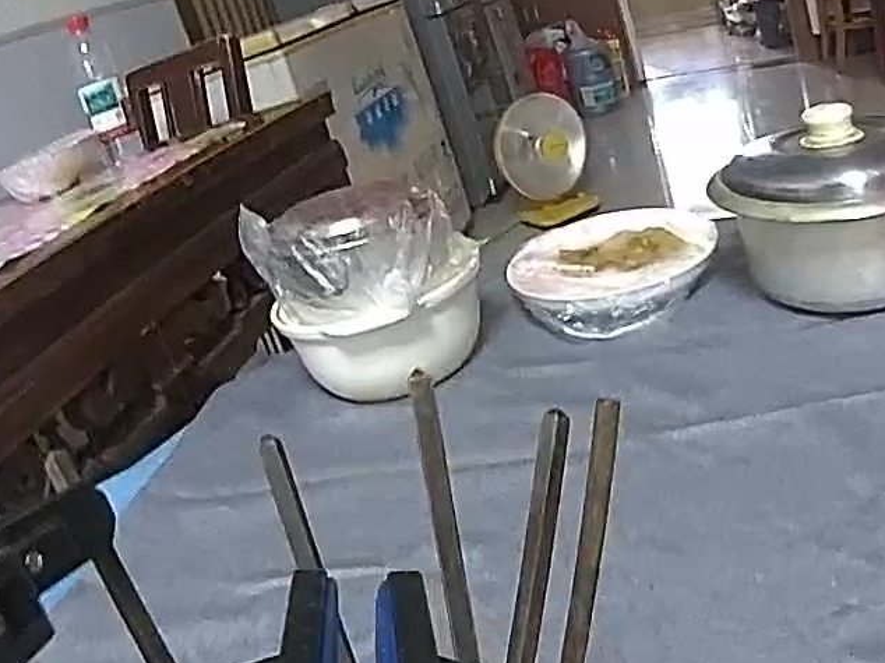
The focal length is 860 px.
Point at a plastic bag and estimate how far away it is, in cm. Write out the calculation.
Pixel: (356, 257)
Edge pixels: (262, 278), (453, 235)
Size in pixels = sqrt((453 - 262)^2 + (278 - 235)^2) = 196 px
Real size ≈ 16.1 cm
Depth = focal length * real size / size in pixels = 860 * 16.1 / 196 = 70.6 cm
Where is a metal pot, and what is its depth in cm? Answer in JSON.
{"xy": [845, 219], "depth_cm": 53.5}
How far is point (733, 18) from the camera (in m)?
4.394
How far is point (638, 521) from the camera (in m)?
0.474
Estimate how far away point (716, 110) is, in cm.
356.4
